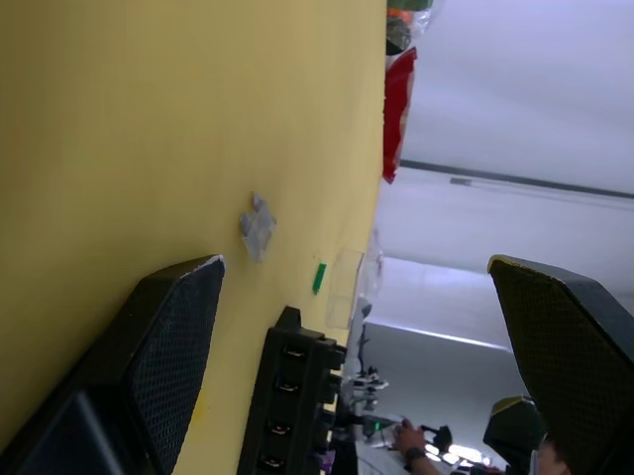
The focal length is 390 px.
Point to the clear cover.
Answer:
(345, 288)

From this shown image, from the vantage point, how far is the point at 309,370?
0.585 ft

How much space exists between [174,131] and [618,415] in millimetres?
99

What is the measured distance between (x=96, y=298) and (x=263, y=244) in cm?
8.8

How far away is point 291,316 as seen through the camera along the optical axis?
0.209 metres

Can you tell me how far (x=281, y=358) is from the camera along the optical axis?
179mm

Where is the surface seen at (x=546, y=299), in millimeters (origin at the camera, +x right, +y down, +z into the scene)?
(45, 13, 74)

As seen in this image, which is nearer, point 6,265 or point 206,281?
point 6,265

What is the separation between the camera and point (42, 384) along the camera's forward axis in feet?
0.204

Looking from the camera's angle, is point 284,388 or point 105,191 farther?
point 284,388

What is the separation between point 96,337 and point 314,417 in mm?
131

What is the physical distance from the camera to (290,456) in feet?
0.565

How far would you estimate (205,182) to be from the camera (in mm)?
102

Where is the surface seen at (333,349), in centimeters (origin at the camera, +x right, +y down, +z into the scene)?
(0.9, 5.5, 18.2)

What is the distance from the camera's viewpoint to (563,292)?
7.0 cm

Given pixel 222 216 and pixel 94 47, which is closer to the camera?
pixel 94 47

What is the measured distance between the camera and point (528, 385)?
0.264 feet
